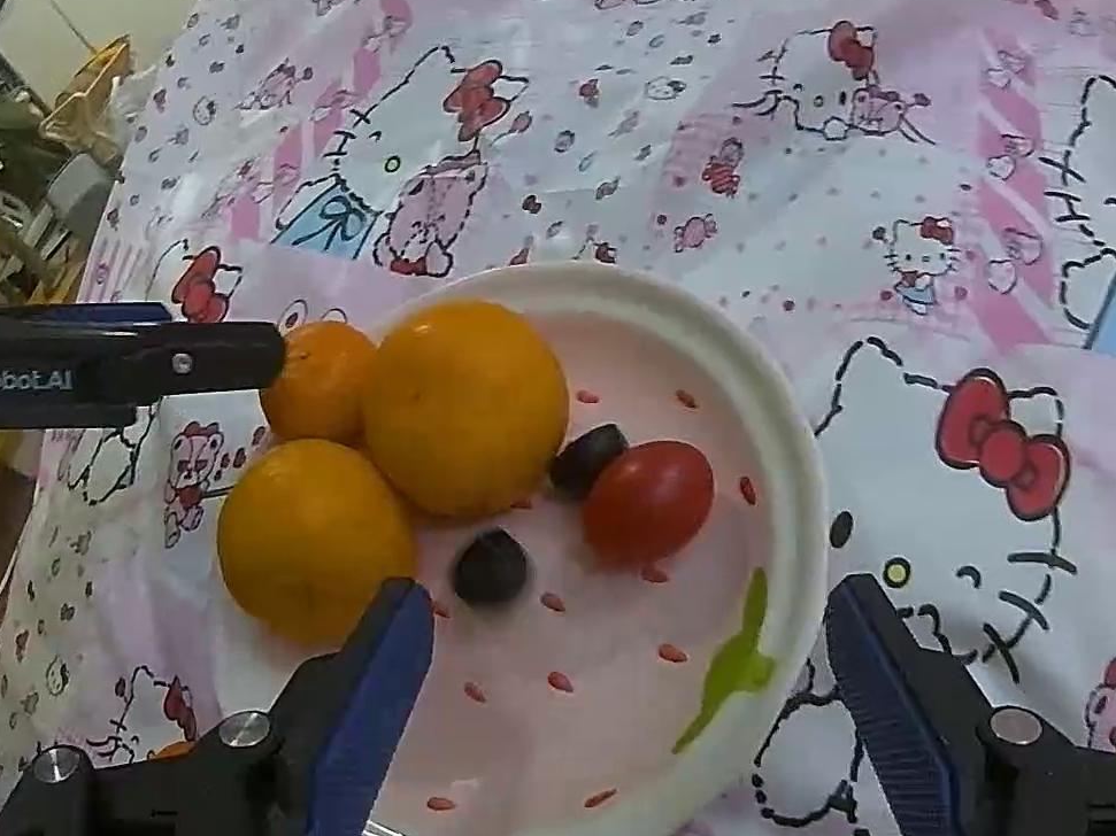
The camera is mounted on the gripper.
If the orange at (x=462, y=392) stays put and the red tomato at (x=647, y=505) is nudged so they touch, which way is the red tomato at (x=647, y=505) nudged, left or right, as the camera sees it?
left

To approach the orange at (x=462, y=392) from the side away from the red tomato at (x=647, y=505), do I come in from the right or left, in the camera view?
left

